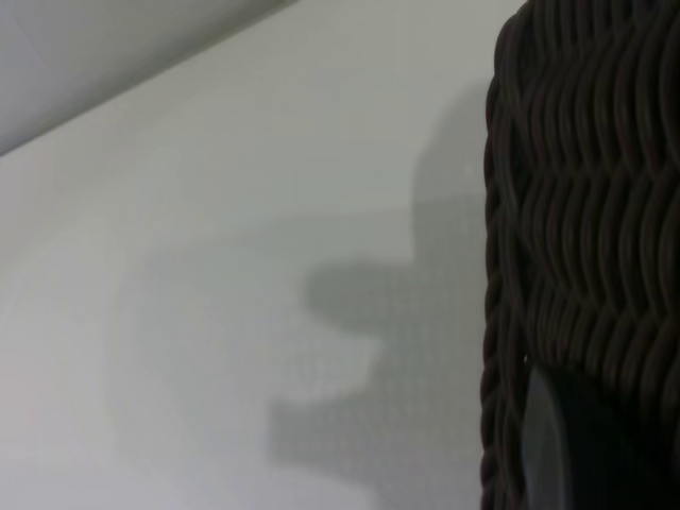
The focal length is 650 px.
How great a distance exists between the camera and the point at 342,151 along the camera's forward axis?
308 millimetres

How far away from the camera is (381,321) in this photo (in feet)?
0.955

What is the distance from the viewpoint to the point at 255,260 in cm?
30.0

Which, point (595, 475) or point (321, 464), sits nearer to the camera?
point (595, 475)

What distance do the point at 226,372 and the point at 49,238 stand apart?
0.113 m

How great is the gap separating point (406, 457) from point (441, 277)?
0.079 meters

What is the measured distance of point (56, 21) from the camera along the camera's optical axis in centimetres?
33.5

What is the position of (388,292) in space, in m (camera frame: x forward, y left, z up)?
(0.293, -0.019, -0.014)

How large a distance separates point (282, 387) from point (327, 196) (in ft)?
0.295

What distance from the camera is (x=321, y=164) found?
30.8 centimetres

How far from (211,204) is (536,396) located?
0.727 feet

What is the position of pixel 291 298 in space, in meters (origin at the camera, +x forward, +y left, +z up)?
(0.293, 0.025, -0.016)

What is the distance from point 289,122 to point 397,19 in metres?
0.074

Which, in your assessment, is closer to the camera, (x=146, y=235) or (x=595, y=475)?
(x=595, y=475)

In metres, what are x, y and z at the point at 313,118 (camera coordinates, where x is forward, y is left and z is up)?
(0.316, 0.016, 0.070)

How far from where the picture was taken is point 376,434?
11.01 inches

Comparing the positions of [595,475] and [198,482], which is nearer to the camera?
[595,475]

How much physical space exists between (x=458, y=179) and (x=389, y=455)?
0.414 feet

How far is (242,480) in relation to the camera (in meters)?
0.275

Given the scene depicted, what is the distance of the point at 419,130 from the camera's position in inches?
12.03

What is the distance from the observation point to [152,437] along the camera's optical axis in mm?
287
